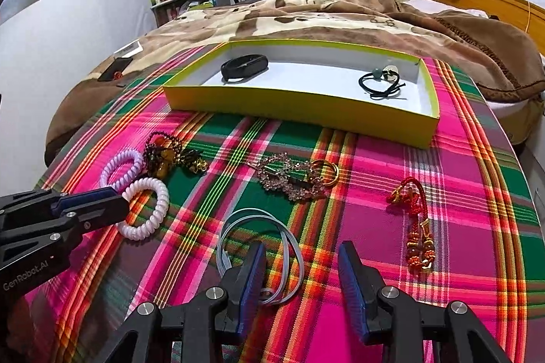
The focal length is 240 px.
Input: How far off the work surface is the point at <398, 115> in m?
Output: Relative to the work surface, the height of the point at <398, 115> is 0.03 meters.
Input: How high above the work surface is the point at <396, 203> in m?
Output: Measured up from the work surface, the point at <396, 203> is at 0.00 meters.
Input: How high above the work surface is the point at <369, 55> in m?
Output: Measured up from the work surface, the point at <369, 55> is at 0.02 meters.
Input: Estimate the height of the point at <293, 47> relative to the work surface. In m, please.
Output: The point at <293, 47> is 0.02 meters above the work surface.
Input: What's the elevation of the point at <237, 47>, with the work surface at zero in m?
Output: The point at <237, 47> is 0.02 meters above the work surface.
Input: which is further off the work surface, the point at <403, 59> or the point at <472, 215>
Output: Of the point at <403, 59> and the point at <472, 215>, the point at <403, 59> is higher.
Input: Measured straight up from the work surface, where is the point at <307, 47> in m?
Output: Relative to the work surface, the height of the point at <307, 47> is 0.02 meters.
